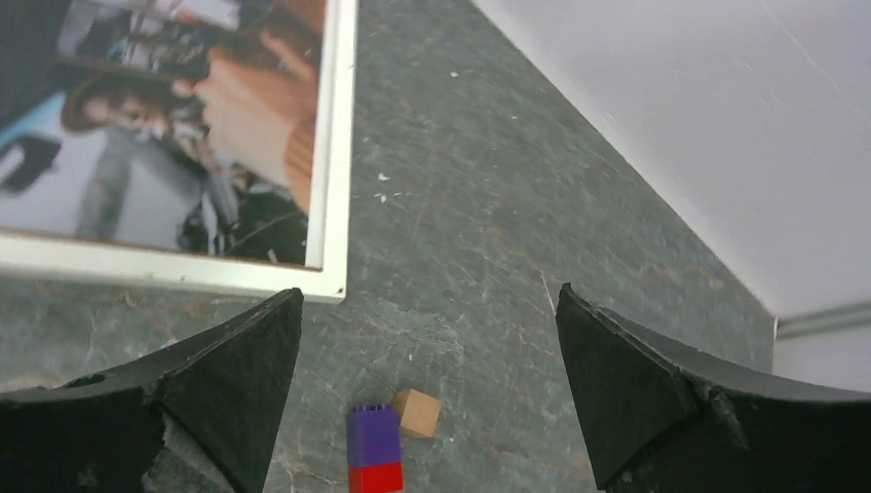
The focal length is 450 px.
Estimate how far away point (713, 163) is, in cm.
64.5
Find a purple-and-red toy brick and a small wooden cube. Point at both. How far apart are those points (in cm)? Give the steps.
Purple-and-red toy brick: pixel (373, 447), depth: about 32.4 cm
Small wooden cube: pixel (418, 414), depth: about 35.2 cm
Offset in the image plane: about 3.5 cm
Depth offset = 35.2 - 32.4 = 2.8 cm
Straight-line distance = sqrt(offset in the image plane^2 + depth offset^2) = sqrt(3.5^2 + 2.8^2) = 4.5 cm
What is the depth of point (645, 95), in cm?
63.7
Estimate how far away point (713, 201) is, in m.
0.679
